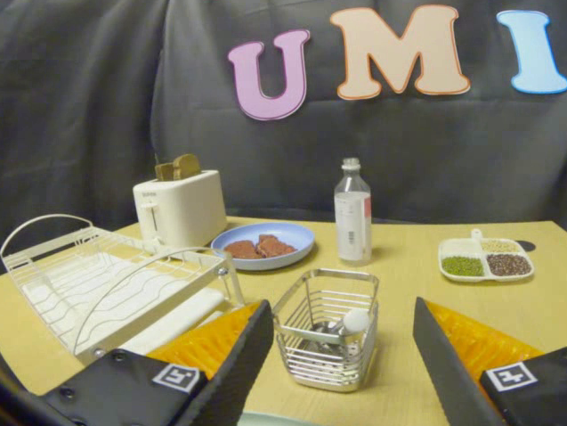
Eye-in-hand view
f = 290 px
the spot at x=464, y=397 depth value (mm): 61
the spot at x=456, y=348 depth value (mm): 86
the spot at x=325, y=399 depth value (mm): 221
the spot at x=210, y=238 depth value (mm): 651
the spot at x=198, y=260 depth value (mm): 399
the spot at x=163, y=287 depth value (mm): 437
